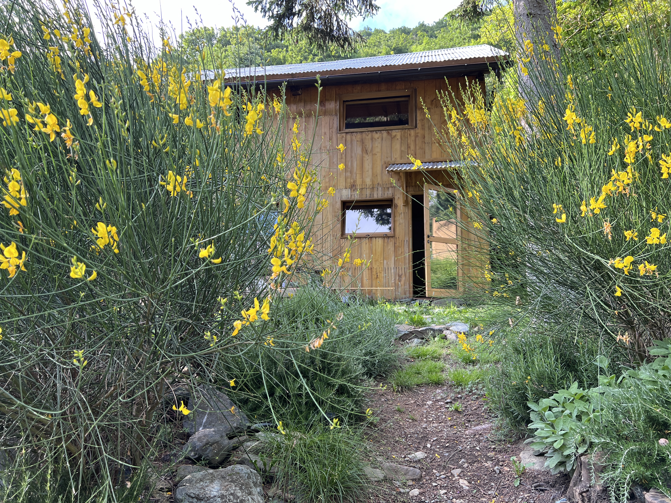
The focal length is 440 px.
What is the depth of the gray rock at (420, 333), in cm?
553.9
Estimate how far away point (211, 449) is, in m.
2.506
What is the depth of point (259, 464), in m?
2.539
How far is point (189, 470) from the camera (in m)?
2.342
